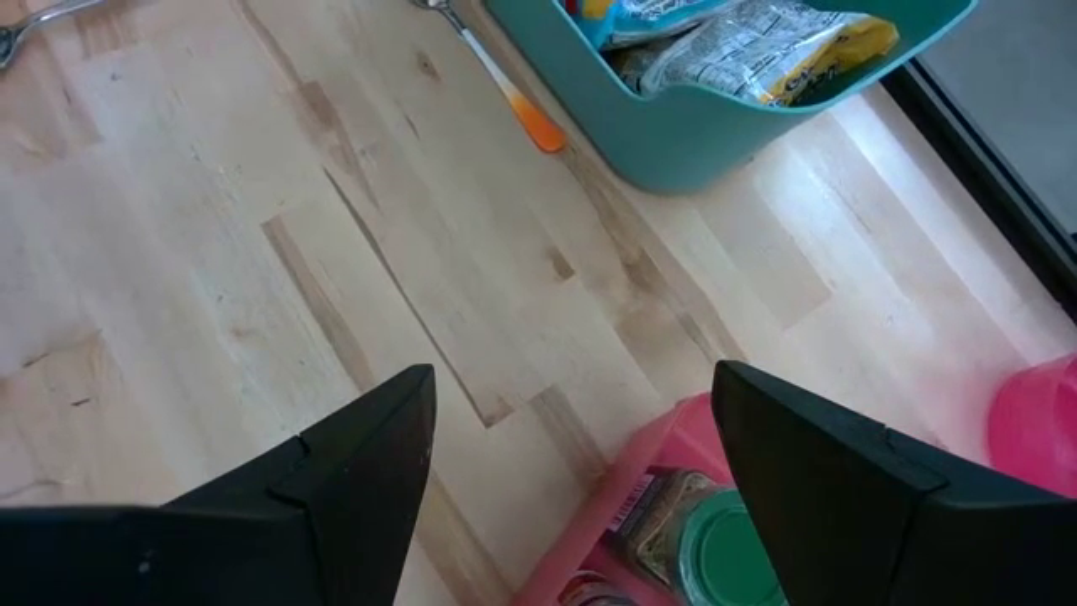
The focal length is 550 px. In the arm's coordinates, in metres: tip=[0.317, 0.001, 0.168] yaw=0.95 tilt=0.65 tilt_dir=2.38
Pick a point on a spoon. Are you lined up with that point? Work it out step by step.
Spoon: pixel (541, 127)
Going straight down, the gripper lands at: (520, 432)
Gap right in the image ≈ 0.011 m
Gap up in the image ≈ 0.177 m
Image right, in the arm's axes = (cos(yaw), sin(yaw)) = (cos(0.95), sin(0.95)) = (0.582, 0.813)
Image up, in the arm's axes = (-sin(yaw), cos(yaw)) = (-0.813, 0.582)
Move = gap right × image right + gap up × image up = 0.011 × (0.582, 0.813) + 0.177 × (-0.813, 0.582) = (-0.137, 0.112) m
Target = tip + move = (0.317, 0.001) + (-0.137, 0.112) = (0.180, 0.113) m
Length of the move = √((-0.137)² + 0.112²) = 0.177 m
Lined up (within 0.02 m)? 0.177 ≥ 0.02, so no
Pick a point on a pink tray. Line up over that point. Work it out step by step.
Pink tray: pixel (679, 443)
Going straight down, the gripper lands at: (520, 432)
Gap right in the image ≈ 0.065 m
Gap up in the image ≈ -0.006 m
Image right, in the arm's axes = (cos(yaw), sin(yaw)) = (cos(0.95), sin(0.95)) = (0.582, 0.813)
Image up, in the arm's axes = (-sin(yaw), cos(yaw)) = (-0.813, 0.582)
Move = gap right × image right + gap up × image up = 0.065 × (0.582, 0.813) + (-0.006) × (-0.813, 0.582) = (0.043, 0.049) m
Target = tip + move = (0.317, 0.001) + (0.043, 0.049) = (0.360, 0.050) m
Length of the move = √(0.043² + 0.049²) = 0.065 m
Already lined up (within 0.02 m)? 0.065 ≥ 0.02, so no
